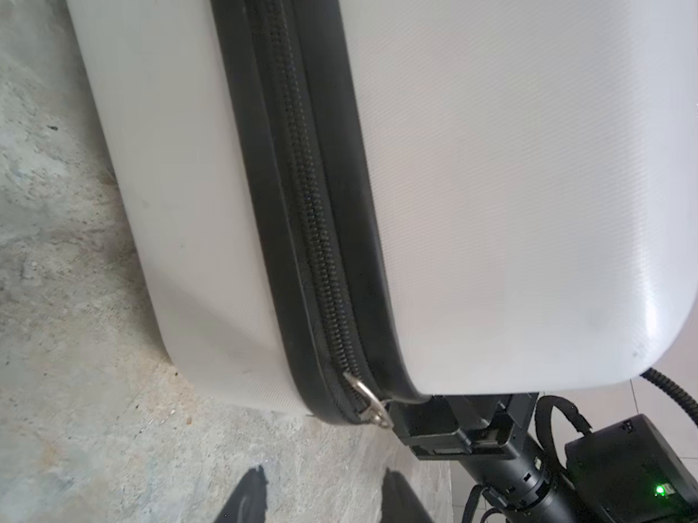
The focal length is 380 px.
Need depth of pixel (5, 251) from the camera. 0.133 m.
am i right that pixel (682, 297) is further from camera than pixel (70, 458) No.
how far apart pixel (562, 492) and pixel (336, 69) 0.320 m.
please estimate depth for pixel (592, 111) 0.098 m.
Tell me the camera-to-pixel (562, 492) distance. 0.288 m.
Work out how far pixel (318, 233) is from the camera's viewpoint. 0.121 m.
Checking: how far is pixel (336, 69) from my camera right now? 0.108 m.
